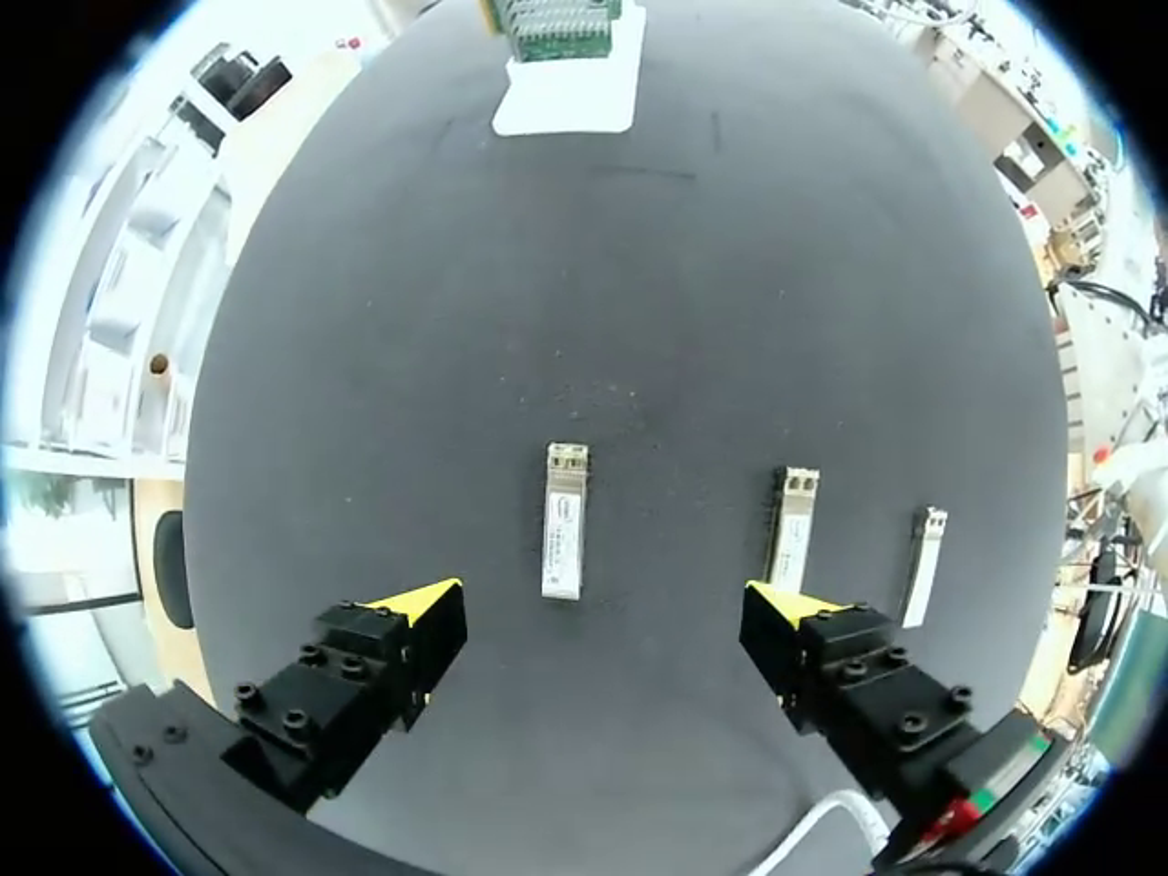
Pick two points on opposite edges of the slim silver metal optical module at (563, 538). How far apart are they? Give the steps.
Actual size ≈ 5.7 cm
Edges: (560, 597), (569, 444)
Size in the image = √((569 - 560)² + (597 - 444)²) = 153 px
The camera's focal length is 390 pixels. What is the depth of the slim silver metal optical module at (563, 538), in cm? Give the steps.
Distance = focal length · actual size / size in the image = 390 · 5.7 / 153 = 14.5 cm
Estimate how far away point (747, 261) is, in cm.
14.7
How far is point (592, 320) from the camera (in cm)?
14.8
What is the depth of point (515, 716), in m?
0.132
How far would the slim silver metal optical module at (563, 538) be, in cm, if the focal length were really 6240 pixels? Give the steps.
Distance = focal length · actual size / size in the image = 6240 · 5.7 / 153 = 232.5 cm
